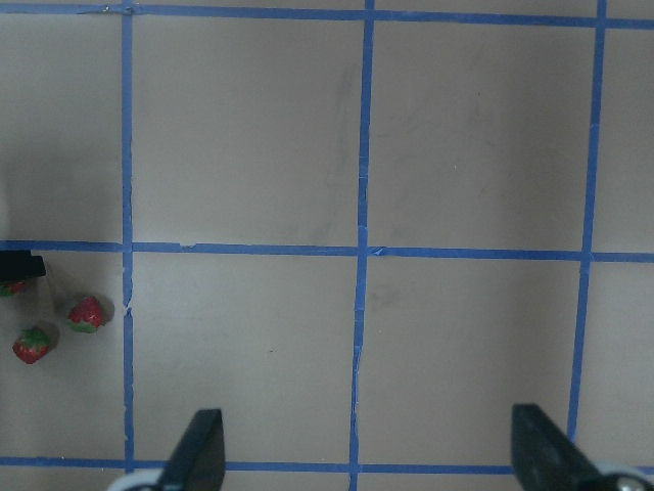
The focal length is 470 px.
Prompt: How far does the arm still need to advance before the fingertips are even with the strawberry at pixel [31, 347]?
(A) 624 mm
(B) 147 mm
(C) 72 mm
(D) 303 mm
Response: (D) 303 mm

Prompt: So is the strawberry at pixel [31, 347] left of the fingers, or right of them?
(A) right
(B) left
Response: (B) left

